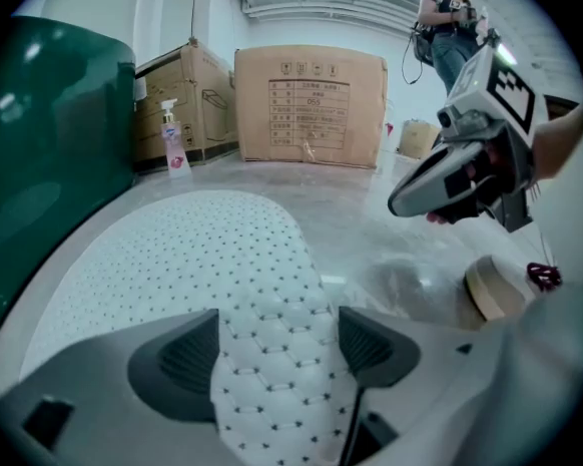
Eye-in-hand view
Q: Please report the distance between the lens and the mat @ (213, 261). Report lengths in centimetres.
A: 14.1 cm
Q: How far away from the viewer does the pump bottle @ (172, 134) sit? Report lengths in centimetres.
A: 33.9 cm
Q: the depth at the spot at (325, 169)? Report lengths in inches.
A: 19.1 in
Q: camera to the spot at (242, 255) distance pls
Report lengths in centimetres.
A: 15.1 cm
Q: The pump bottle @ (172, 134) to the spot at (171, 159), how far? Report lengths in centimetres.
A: 8.0 cm
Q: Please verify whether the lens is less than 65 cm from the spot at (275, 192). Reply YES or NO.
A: YES
